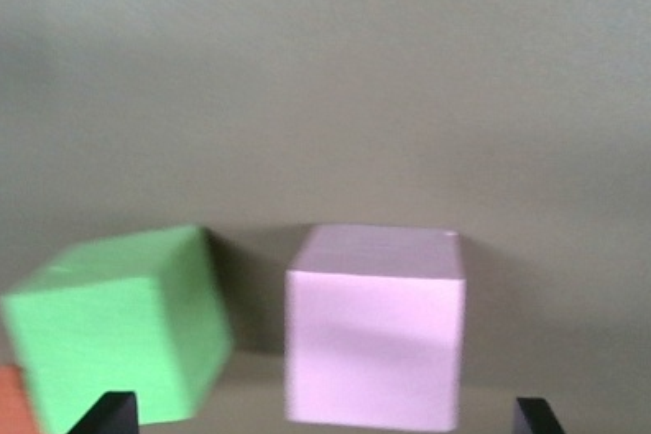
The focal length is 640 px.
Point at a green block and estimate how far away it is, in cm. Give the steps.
Position in the image: (117, 326)
Endpoints: (19, 363), (225, 306)
Size in pixels = √((225 - 19)² + (363 - 306)²) = 214 px
Physical size ≈ 8.5 cm
Distance = focal length × physical size / size in pixels = 640 × 8.5 / 214 = 25.4 cm
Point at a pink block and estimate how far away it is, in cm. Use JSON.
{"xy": [375, 326], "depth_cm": 22.3}
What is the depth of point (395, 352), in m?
0.225
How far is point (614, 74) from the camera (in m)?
0.261
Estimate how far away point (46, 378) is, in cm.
24.4
